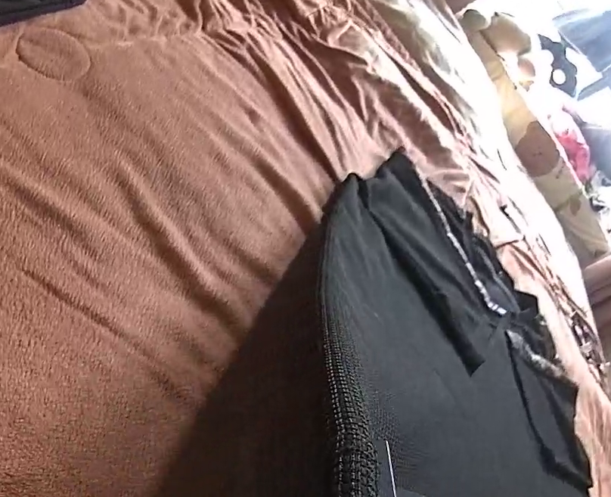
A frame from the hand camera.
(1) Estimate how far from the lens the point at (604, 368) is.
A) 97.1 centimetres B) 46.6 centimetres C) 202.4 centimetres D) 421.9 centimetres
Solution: A
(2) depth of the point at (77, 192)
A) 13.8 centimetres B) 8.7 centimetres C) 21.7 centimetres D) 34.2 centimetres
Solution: C
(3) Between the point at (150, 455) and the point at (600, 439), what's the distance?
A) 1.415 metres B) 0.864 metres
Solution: B
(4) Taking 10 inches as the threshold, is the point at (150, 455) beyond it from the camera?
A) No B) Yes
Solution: A
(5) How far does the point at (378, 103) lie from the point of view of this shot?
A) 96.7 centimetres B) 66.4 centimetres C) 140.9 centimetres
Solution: B
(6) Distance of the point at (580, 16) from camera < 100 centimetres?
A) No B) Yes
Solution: A
